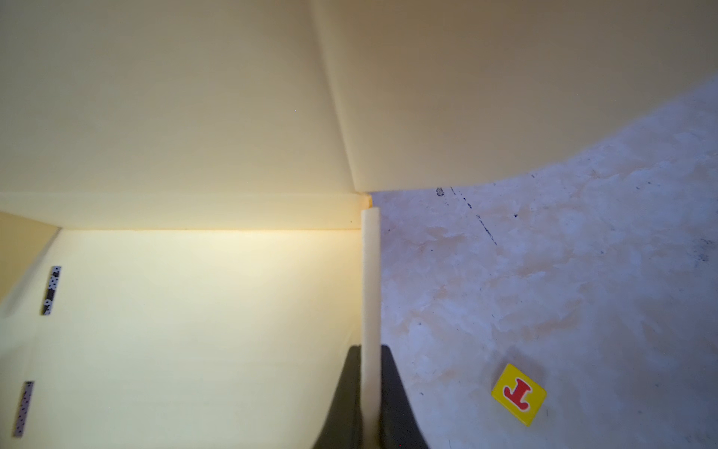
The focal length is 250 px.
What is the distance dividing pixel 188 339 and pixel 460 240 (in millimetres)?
269

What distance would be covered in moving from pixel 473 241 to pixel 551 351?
0.385 feet

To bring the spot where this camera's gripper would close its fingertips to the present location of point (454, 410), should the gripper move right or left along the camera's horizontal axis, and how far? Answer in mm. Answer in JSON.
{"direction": "right", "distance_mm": 81}

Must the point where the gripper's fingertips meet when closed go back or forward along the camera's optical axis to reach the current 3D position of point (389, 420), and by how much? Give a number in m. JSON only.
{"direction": "back", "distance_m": 0.033}

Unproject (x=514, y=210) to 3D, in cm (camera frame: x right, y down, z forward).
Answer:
(17.4, -0.8, 29.2)

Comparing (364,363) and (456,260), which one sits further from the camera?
(456,260)

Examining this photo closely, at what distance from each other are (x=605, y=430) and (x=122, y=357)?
0.31 meters

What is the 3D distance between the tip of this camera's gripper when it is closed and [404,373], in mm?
189

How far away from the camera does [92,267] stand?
0.430 ft

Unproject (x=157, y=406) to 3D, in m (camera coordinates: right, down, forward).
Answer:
(-0.088, 0.075, 0.107)

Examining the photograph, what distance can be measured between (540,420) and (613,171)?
0.25m

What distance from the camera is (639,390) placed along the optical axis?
18.7cm

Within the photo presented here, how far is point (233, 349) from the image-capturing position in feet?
0.40

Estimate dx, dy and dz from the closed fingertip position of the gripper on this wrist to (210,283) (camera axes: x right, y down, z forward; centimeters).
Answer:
(-7.9, -1.9, 3.6)

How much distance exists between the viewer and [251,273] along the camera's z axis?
0.424 feet

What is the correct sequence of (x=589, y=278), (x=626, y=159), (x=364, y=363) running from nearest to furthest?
1. (x=364, y=363)
2. (x=589, y=278)
3. (x=626, y=159)

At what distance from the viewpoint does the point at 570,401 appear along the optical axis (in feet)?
0.65

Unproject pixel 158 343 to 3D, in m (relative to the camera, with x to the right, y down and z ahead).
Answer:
(-0.097, 0.055, 0.119)

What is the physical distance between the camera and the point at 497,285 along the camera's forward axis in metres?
0.26

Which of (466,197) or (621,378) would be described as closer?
(621,378)

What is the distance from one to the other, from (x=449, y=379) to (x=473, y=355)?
0.03m

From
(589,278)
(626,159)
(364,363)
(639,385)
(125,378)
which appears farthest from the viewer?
(626,159)

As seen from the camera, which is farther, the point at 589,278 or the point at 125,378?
the point at 589,278

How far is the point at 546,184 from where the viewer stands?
29.2 cm

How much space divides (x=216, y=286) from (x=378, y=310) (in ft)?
0.34

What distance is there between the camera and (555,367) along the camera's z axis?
21.2cm

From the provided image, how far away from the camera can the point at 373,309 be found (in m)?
0.07
